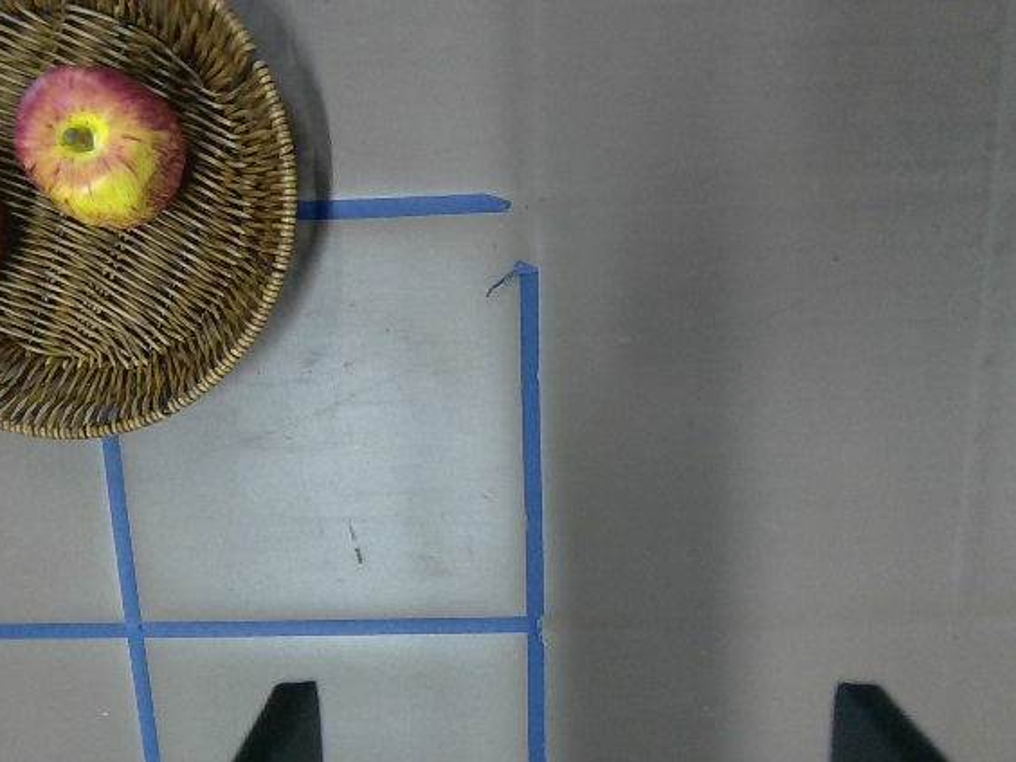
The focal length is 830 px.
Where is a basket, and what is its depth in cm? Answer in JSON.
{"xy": [98, 328], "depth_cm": 44.8}
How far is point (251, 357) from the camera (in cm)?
45.3
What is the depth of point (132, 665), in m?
0.492
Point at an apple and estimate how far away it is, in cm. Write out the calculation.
Location: (98, 139)
Endpoints: (49, 197), (148, 91)
Span in the image = sqrt((148 - 49)**2 + (197 - 91)**2) = 145 px
True span ~ 6.5 cm
Distance = focal length * true span / span in the image = 830 * 6.5 / 145 = 37.2 cm
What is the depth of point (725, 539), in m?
0.465
